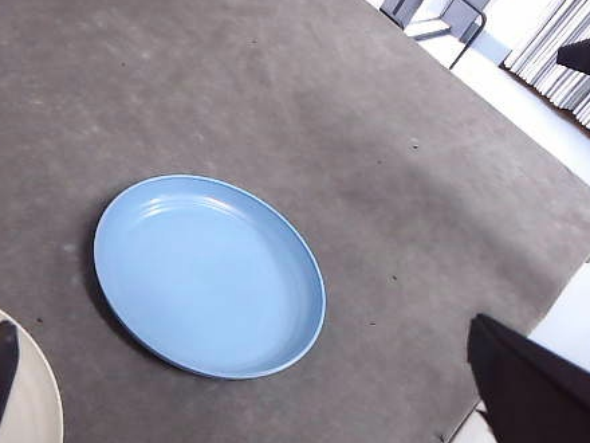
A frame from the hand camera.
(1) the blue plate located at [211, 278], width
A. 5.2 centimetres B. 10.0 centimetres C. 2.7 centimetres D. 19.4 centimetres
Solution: D
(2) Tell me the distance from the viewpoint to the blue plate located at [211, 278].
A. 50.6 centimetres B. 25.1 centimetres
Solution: A
